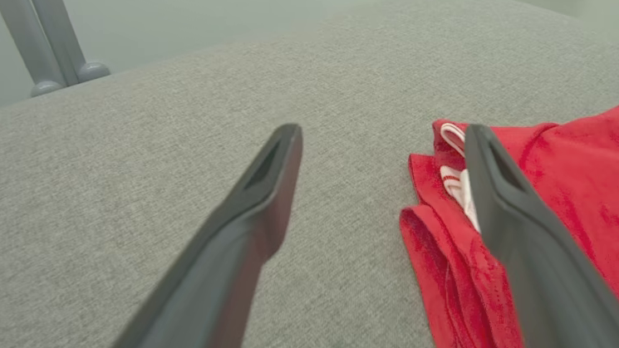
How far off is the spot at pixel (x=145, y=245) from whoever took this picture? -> Maybe 20.9 cm.
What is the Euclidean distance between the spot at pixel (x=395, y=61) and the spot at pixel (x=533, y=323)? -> Just about 29.9 cm.
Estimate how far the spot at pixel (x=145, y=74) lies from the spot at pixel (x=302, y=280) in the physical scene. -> approx 25.6 cm
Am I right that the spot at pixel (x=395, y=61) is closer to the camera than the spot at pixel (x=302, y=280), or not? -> No.
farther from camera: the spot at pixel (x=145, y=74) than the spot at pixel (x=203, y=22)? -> No.
